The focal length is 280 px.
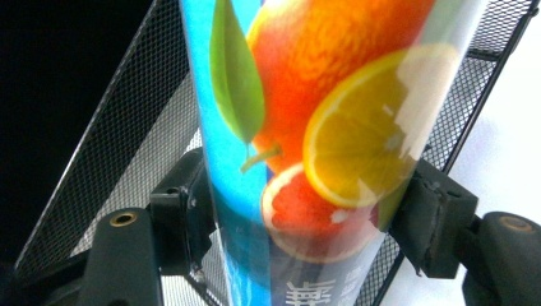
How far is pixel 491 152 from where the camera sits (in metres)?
0.194

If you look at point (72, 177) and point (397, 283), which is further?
point (397, 283)

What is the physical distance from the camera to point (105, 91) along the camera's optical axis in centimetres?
16.5

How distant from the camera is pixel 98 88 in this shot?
0.165 m

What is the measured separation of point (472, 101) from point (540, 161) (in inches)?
2.19

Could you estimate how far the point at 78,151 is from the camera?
16.9 cm

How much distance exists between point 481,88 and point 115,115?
0.834 feet

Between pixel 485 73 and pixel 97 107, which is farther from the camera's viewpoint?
pixel 485 73

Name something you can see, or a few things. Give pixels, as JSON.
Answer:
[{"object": "citrus-printed carton", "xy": [319, 128]}]

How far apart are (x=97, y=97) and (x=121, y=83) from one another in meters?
0.016

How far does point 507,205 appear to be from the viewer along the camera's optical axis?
0.182m

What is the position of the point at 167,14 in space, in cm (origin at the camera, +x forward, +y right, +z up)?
(17.0, -6.3, 8.5)

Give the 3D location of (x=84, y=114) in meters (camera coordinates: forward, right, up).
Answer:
(0.166, -0.112, 0.023)

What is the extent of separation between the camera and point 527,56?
198 mm

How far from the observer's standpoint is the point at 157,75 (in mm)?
187

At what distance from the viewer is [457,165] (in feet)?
0.662

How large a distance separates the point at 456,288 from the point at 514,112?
0.421 ft
